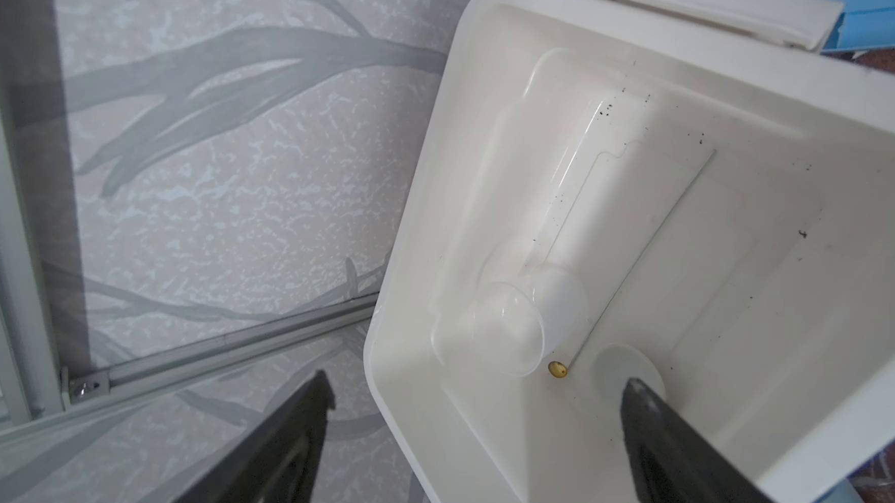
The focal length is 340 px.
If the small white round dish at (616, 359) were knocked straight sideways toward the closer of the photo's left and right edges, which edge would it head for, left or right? right
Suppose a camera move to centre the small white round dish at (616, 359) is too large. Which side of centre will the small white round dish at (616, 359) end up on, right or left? left
